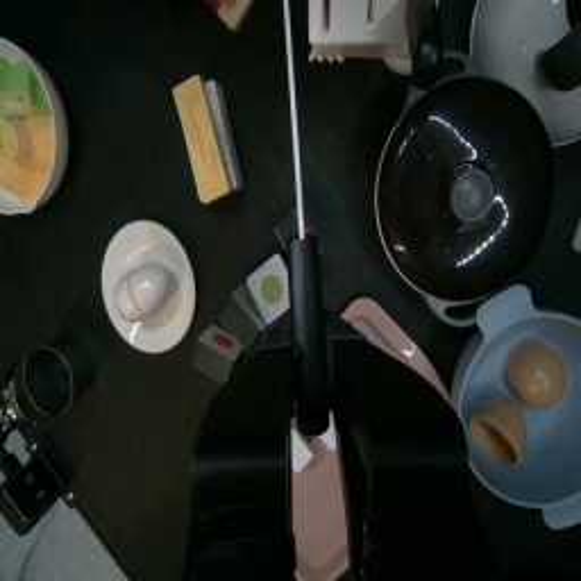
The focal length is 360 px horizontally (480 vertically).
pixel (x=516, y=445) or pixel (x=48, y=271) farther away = Pixel (x=48, y=271).
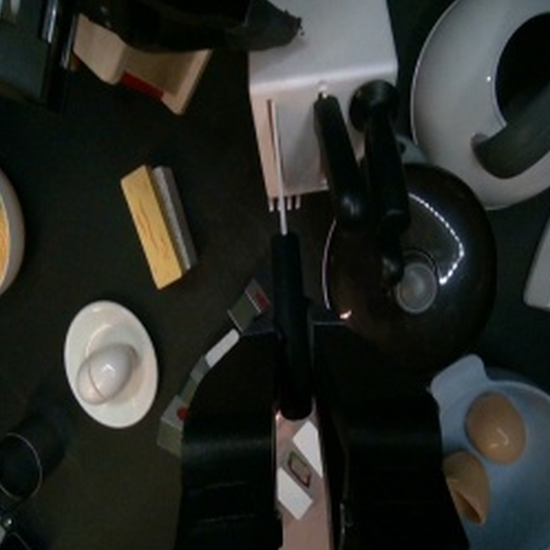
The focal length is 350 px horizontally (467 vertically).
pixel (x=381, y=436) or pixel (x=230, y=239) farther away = Pixel (x=230, y=239).
